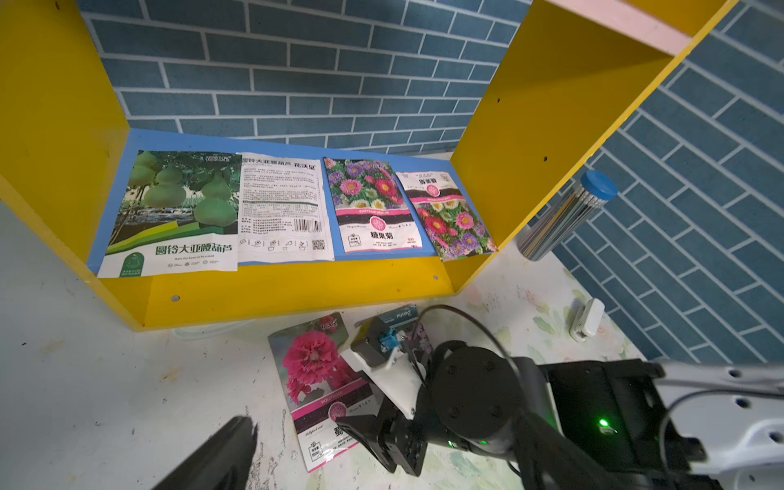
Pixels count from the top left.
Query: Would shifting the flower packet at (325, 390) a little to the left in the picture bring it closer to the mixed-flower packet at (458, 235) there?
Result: No
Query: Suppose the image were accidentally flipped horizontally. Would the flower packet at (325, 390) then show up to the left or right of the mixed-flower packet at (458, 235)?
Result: Right
